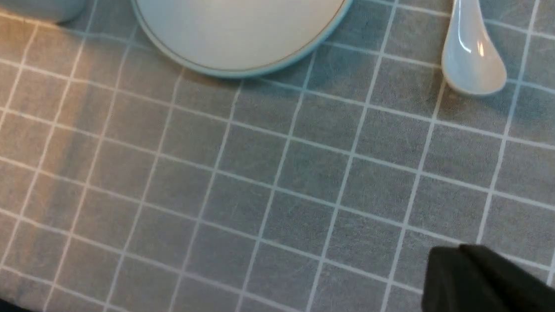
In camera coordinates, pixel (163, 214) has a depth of 346 mm.
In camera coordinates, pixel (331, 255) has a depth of 316 mm.
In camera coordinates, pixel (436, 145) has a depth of 314 mm.
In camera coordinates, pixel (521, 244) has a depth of 293 mm.
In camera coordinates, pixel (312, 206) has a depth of 325 mm.
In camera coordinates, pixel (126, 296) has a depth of 341 mm.
